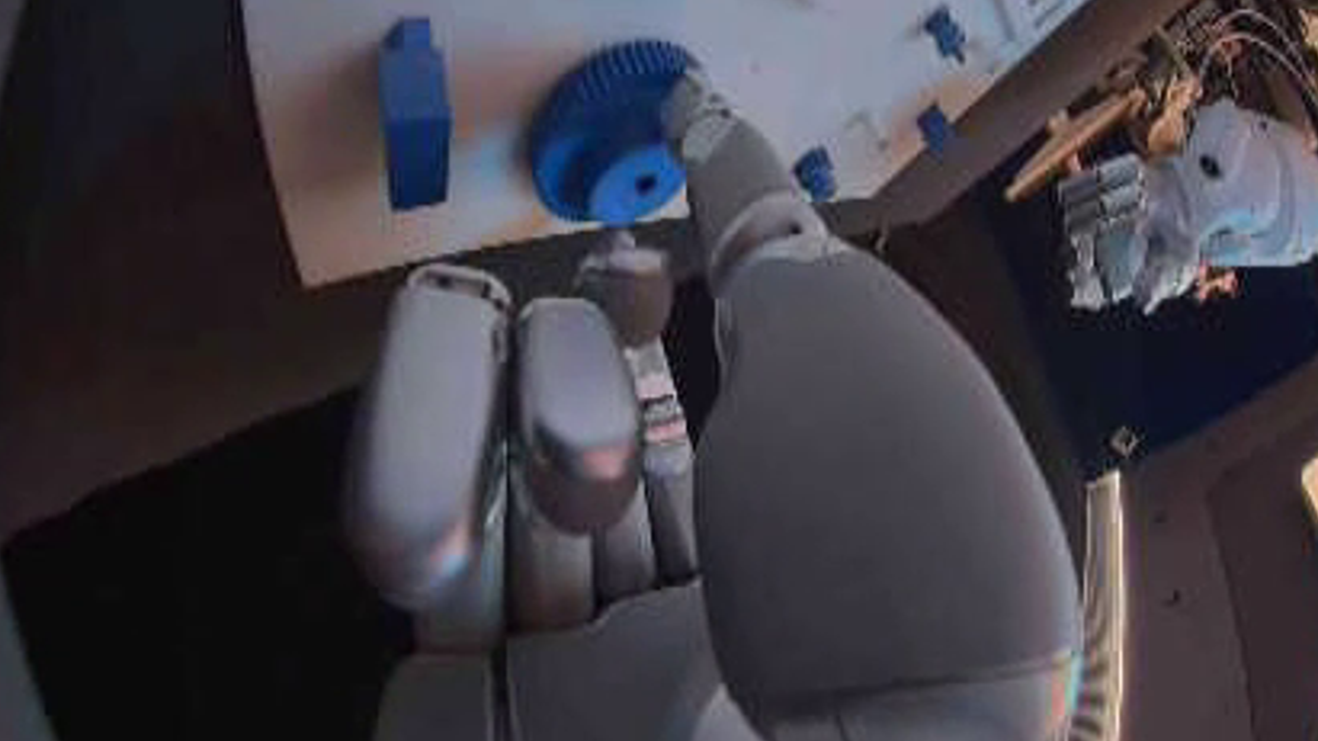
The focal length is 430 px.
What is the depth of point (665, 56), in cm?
10.7
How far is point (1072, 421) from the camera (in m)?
2.25
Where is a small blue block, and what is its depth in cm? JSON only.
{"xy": [412, 107], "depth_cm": 6.0}
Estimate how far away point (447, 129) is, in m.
0.07
